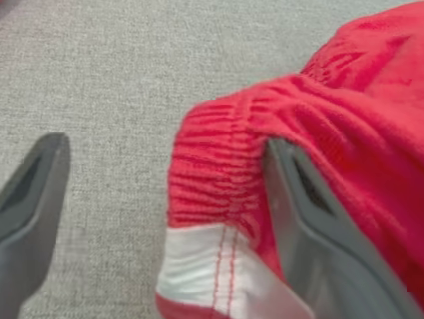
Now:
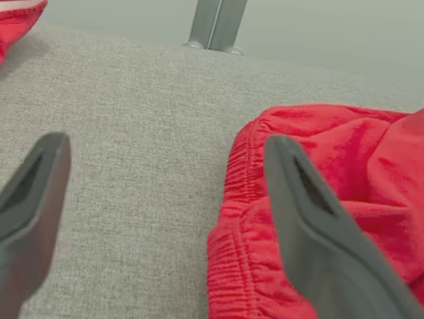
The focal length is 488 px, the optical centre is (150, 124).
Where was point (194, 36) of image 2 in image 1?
out of view
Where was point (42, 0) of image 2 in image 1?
out of view
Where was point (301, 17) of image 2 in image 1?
out of view
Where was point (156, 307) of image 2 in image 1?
hidden
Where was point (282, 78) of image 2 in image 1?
out of view
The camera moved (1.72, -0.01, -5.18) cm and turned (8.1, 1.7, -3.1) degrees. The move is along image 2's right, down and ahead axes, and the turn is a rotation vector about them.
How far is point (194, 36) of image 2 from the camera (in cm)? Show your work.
Same point in image 1: out of view, so can't triangulate
Depth by eye ≈ 76.4 cm
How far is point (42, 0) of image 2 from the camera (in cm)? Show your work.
Same point in image 1: out of view, so can't triangulate
Depth by eye ≈ 35.2 cm
